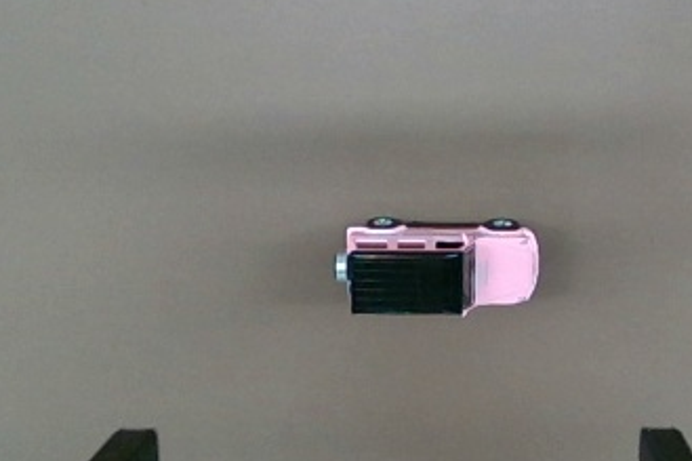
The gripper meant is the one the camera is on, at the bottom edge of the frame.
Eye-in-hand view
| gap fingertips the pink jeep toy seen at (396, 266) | 0.34 meters |
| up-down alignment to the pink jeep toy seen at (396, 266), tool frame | down 0.05 meters |
